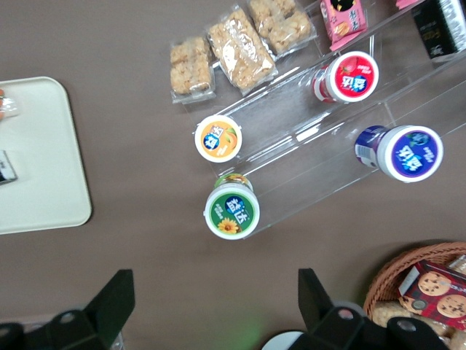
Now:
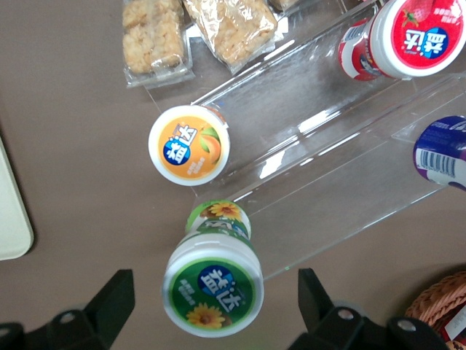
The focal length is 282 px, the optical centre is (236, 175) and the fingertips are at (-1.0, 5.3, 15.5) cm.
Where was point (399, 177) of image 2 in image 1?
[347, 163]
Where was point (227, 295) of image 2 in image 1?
[240, 214]
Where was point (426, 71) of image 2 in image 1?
[356, 99]
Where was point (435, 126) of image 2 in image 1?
[365, 131]
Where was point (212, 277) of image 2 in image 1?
[232, 202]
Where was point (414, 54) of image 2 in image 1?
[348, 89]
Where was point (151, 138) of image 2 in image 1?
[197, 133]
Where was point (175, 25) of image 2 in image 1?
[206, 63]
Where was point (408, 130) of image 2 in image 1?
[352, 133]
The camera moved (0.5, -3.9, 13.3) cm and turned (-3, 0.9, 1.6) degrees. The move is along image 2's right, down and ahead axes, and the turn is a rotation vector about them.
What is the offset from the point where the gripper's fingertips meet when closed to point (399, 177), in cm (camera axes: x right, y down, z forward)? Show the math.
Match in image 1: (347, 163)
Lens distortion: small
Corrected for the turn = (347, 163) rotated by (3, -0.9, -1.6) degrees = (342, 145)
Disparity in x = 342 - 399 = -57 px
Pixels from centre = 342 - 236 = 106 px
Depth = (focal length * move right - pixels from centre * move ahead) / disparity = (282 * 0.5 - 106 * 13.3) / (-57) = (141 - 1409.8) / (-57) = -1268.8 / (-57) = 22.3 cm
Right of the camera ~ 13.1 cm
Down from the camera ~ 0.2 cm
From the fingertips = (right, down, depth) - fingertips = (13.1, 0.2, 22.3) - (-1.0, 5.3, 15.5) = (14.1, -5.1, 6.8) cm
Would closing now pinch that exact spot? no
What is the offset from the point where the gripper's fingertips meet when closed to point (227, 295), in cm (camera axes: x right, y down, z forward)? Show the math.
Match in image 1: (240, 214)
Lens distortion: small
Corrected for the turn = (240, 214) rotated by (3, -0.9, -1.6) degrees = (236, 199)
Disparity in y = 199 - 295 = -96 px
Pixels from centre = 199 - 175 = 24 px
Depth = (focal length * move down - pixels from centre * move ahead) / disparity = (282 * (-3.9) - 24 * 13.3) / (-96) = (-1099.8 - 319.2) / (-96) = -1419 / (-96) = 14.8 cm
Right of the camera = (x - centre x) * depth / focal length = (227 - 236) * 14.8 / 282 = -0.5 cm
Down from the camera = (y - centre y) * depth / focal length = (295 - 175) * 14.8 / 282 = 6.3 cm
From the fingertips = (right, down, depth) - fingertips = (-0.5, 6.3, 14.8) - (-1.0, 5.3, 15.5) = (0.5, 1.0, -0.7) cm
Would closing now pinch that exact spot? yes
